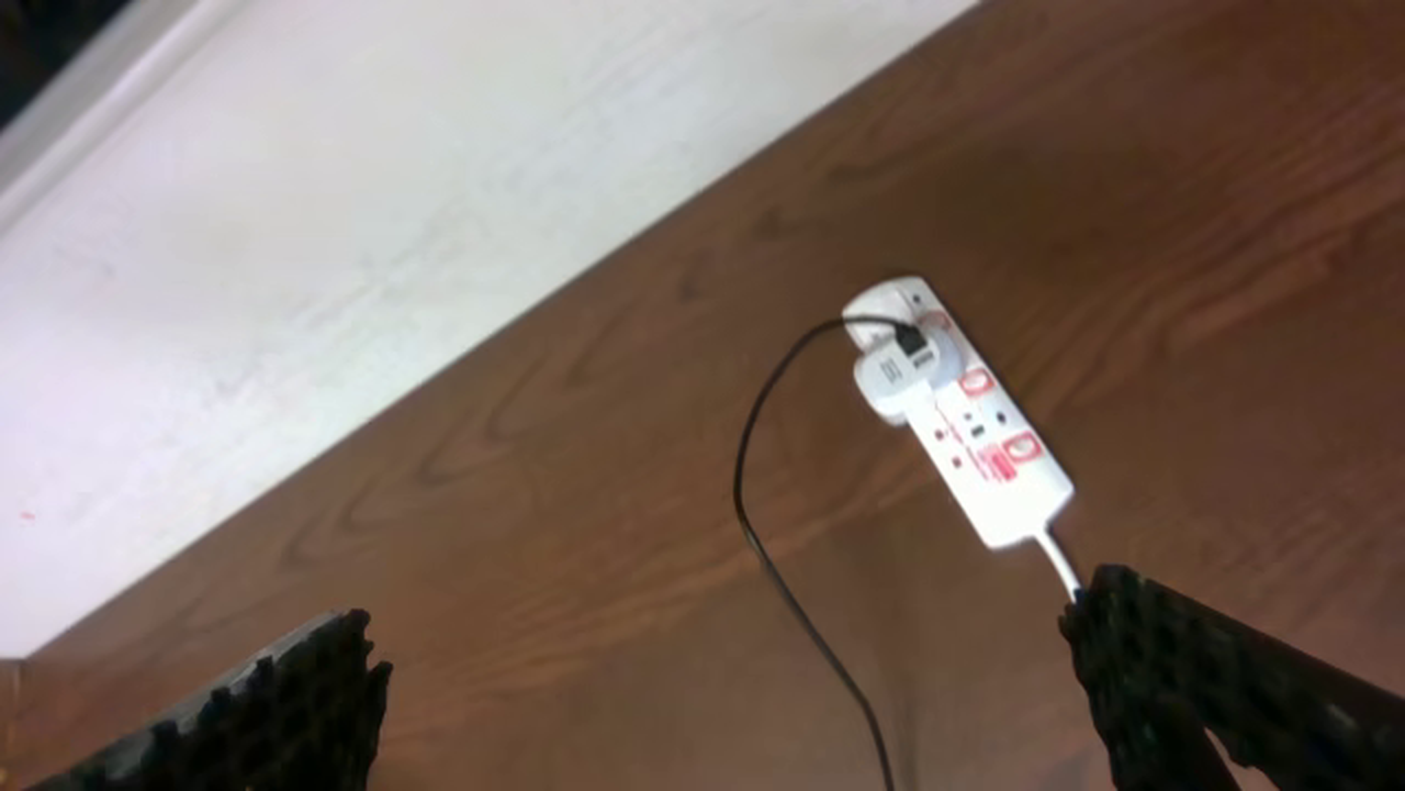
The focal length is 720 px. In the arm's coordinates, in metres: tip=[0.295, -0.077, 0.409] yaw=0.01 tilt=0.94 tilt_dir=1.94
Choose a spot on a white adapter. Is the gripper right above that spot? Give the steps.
White adapter: at (929, 385)
Spot straight below the gripper: (991, 707)
Gap right in the picture ≈ -0.005 m
Gap up in the picture ≈ 0.195 m
Picture right, in the arm's axes = (cos(yaw), sin(yaw)) = (cos(0.01), sin(0.01)) = (1.000, 0.010)
Picture up, in the arm's axes = (-sin(yaw), cos(yaw)) = (-0.010, 1.000)
Move = gap right × picture right + gap up × picture up = -0.005 × (1.000, 0.010) + 0.195 × (-0.010, 1.000) = (-0.007, 0.195) m
Goal = tip + move = (0.295, -0.077) + (-0.007, 0.195) = (0.288, 0.118) m
Length of the move = √((-0.007)² + 0.195²) = 0.195 m
Lined up (within 0.02 m)? 0.195 ≥ 0.02, so no
